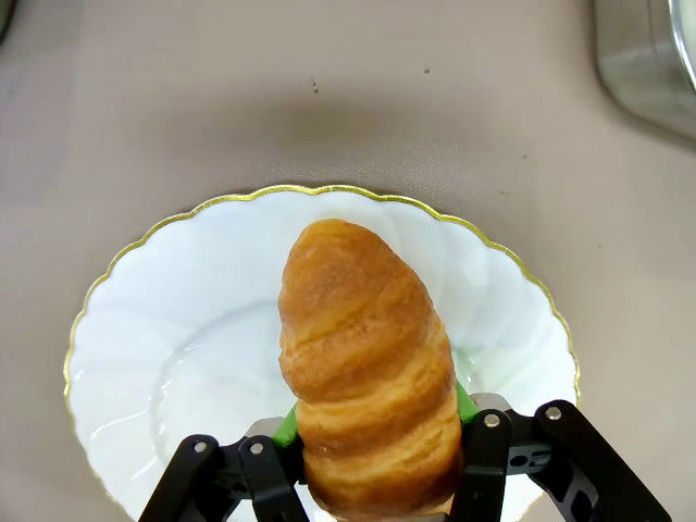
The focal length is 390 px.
Question: Could you estimate how far the plate located at (x=186, y=315) is from the camera (centimeters)? Just the number.
Answer: 12.4

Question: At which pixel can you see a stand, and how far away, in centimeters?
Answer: No stand in this image.

Question: Do you have the bread in sight? Answer yes or no.
Answer: Yes.

